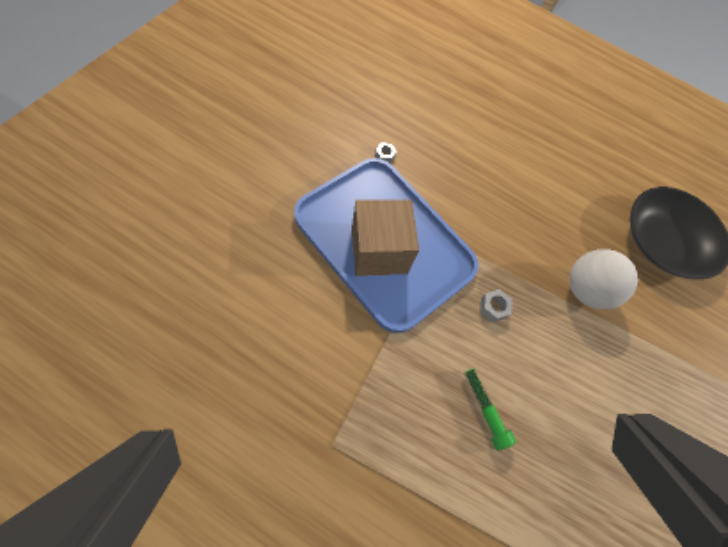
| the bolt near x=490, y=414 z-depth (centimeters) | 34.2 |
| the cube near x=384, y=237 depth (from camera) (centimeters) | 35.4 |
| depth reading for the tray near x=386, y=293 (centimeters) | 38.9 |
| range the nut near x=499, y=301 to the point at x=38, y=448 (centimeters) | 39.5 |
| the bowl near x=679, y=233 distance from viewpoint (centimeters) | 45.2 |
